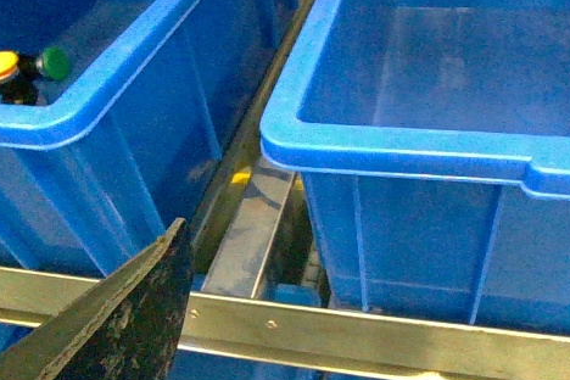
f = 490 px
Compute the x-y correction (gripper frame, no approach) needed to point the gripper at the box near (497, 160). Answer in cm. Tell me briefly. Move the gripper 5.2 centimetres right and 3.6 centimetres down.
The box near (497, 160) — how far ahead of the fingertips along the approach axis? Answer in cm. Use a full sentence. The axial distance from the jaws to the box near (497, 160) is 8.9 centimetres.
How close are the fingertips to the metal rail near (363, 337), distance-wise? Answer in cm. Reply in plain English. Distance from the fingertips to the metal rail near (363, 337): 24.7 centimetres.
